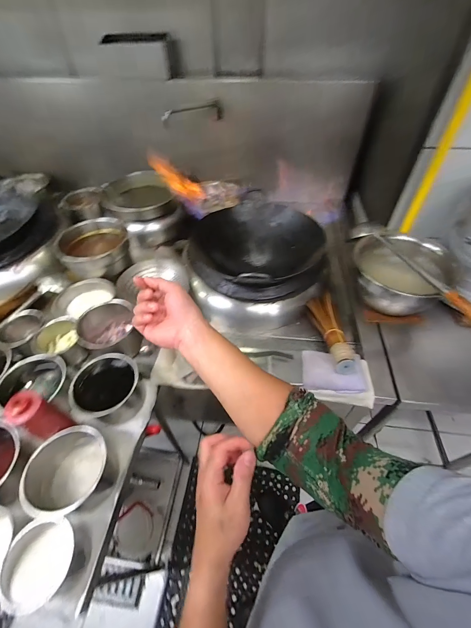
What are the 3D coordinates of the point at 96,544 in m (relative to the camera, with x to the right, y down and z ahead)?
(-0.277, 0.459, 0.552)

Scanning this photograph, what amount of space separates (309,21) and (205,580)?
1959 mm

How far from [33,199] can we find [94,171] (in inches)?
33.06

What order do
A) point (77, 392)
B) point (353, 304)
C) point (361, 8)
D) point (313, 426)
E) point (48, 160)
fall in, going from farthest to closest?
point (48, 160), point (361, 8), point (353, 304), point (77, 392), point (313, 426)

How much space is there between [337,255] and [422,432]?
984 mm

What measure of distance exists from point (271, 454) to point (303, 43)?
1.84 metres

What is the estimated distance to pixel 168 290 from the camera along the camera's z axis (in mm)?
420

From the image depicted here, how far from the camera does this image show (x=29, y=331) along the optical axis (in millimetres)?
800

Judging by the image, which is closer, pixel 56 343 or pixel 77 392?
pixel 77 392

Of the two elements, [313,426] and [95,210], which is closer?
[313,426]

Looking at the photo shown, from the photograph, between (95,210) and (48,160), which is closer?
(95,210)

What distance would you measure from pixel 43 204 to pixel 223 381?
1.23 meters

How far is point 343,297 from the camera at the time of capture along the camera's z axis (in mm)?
1003

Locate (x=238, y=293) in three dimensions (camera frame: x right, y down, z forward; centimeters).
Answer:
(1.0, -6.6, 88.3)

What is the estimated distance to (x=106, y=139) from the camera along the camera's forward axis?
5.633 feet

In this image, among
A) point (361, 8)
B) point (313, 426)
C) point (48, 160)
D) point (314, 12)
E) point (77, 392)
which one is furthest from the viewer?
point (48, 160)

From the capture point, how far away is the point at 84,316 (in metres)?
0.74

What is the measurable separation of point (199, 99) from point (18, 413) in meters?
1.29

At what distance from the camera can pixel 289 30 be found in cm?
134.7

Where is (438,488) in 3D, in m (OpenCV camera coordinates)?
(0.160, 0.137, 0.218)

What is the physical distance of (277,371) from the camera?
0.74m

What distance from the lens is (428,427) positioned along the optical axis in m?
1.34

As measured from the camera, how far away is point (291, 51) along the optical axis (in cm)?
141.1
